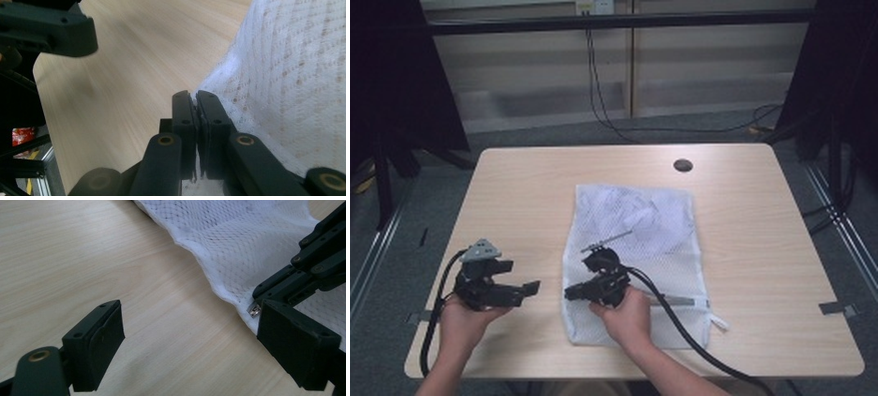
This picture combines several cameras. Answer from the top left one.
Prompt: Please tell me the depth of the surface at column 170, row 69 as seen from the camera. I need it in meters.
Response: 0.169 m.

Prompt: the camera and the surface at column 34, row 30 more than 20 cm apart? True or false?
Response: False.

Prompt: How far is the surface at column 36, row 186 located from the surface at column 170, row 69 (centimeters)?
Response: 151.5 cm.

